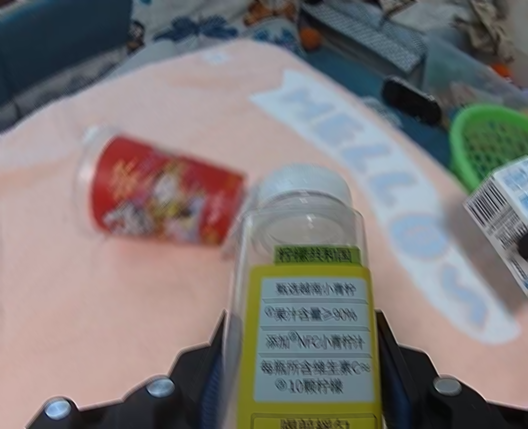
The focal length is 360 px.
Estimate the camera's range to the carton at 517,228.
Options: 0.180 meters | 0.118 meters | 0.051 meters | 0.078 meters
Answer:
0.180 meters
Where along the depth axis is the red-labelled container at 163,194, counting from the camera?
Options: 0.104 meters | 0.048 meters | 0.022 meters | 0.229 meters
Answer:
0.229 meters
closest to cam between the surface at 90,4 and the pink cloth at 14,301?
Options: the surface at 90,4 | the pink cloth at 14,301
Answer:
the pink cloth at 14,301
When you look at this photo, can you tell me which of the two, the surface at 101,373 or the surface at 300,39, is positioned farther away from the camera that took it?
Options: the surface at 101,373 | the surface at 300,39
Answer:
the surface at 300,39
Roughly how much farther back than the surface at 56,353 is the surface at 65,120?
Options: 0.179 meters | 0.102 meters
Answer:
0.179 meters
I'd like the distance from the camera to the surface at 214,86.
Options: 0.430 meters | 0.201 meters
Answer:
0.430 meters
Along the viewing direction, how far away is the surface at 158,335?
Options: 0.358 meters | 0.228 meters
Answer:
0.228 meters
